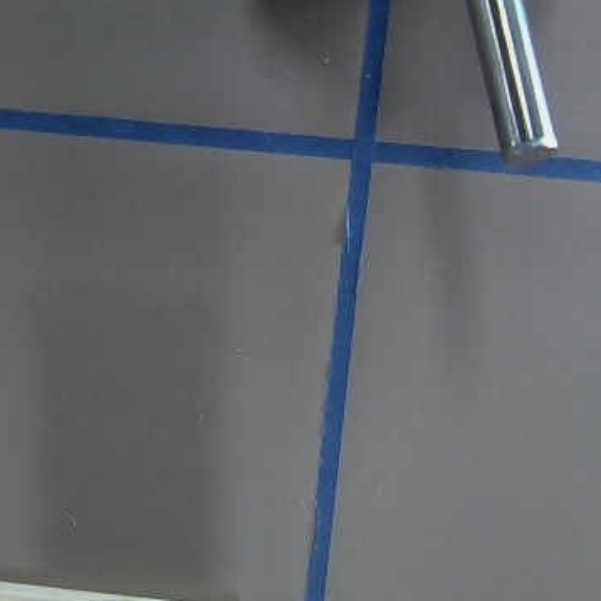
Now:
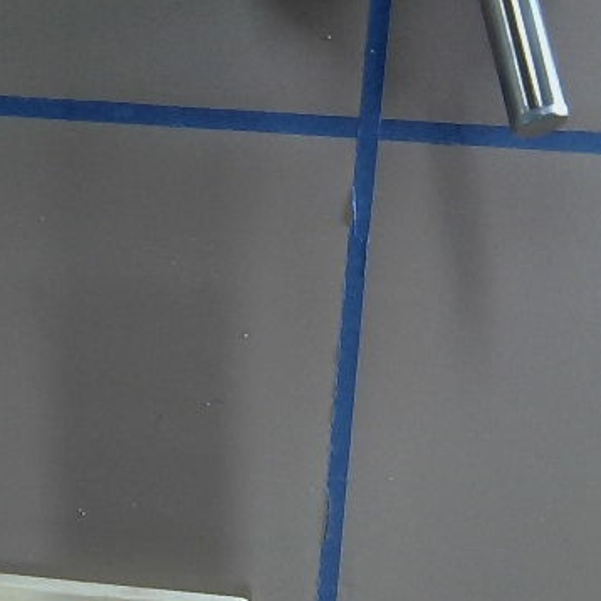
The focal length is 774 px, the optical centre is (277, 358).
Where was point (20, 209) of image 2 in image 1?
[19, 220]
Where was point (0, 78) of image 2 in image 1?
[2, 91]
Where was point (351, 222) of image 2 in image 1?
[345, 241]
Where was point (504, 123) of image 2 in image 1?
[495, 150]
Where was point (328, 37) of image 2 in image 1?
[325, 61]
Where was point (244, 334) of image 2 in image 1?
[237, 349]
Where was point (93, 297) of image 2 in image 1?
[89, 309]
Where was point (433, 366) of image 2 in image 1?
[422, 384]
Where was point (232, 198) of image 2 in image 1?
[228, 215]
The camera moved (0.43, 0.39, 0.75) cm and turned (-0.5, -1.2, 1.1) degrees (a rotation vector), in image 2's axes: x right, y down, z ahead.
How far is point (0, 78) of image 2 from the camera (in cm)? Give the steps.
Same point in image 1: (2, 91)
Lens distortion: small
With the camera's turn undone = (2, 91) rotated by (0.5, 1.2, -1.1) degrees = (14, 91)
Disparity in x = 14 - 0 = 14 px
Pixels from centre = 14 - 277 = -263 px
Depth = (focal length * move right - pixels from centre * move ahead) / disparity = (774 * 0.43 - (-263) * 0.75) / 14 = (332.82 - (-197.25)) / 14 = 530.07 / 14 = 37.9 cm
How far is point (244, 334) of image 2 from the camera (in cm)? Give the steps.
Same point in image 1: (237, 349)
Lens distortion: small
With the camera's turn undone = (237, 349) rotated by (0.5, 1.2, -1.1) degrees = (253, 343)
Disparity in x = 253 - 244 = 9 px, too small to triangulate
Depth ~ 38.8 cm
